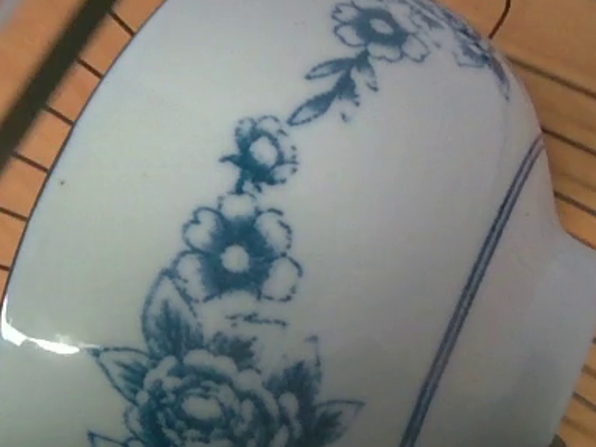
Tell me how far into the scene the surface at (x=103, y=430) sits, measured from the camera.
6.4 cm
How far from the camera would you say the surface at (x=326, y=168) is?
6.5 cm
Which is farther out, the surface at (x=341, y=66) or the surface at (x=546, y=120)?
the surface at (x=546, y=120)
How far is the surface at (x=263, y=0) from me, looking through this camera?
7.3 cm
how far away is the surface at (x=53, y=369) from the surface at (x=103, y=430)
0.9 cm
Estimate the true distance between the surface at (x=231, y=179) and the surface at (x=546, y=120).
31.4 cm
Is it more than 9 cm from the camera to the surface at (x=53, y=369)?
no
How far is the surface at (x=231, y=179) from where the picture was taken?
6.3 cm
